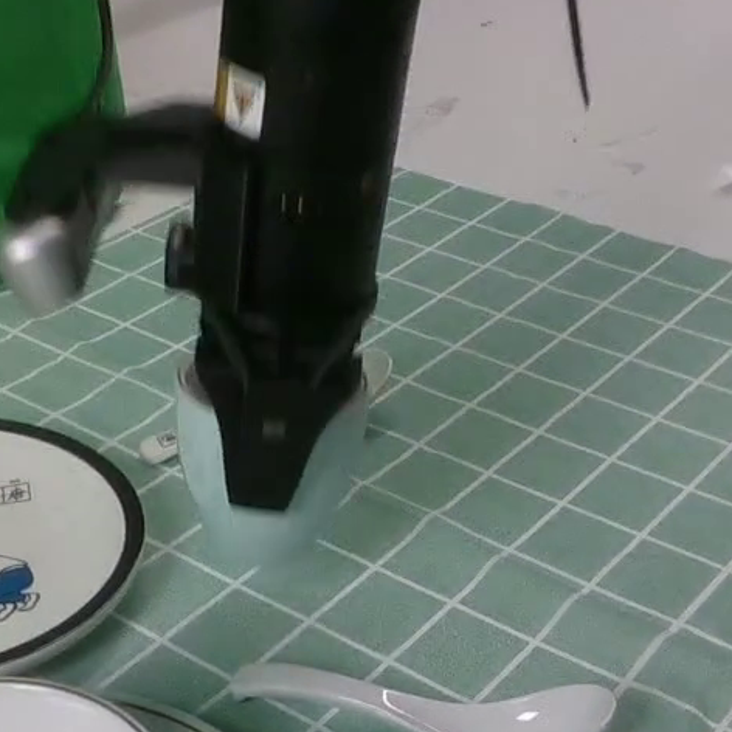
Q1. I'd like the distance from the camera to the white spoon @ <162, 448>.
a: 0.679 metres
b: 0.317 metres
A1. a

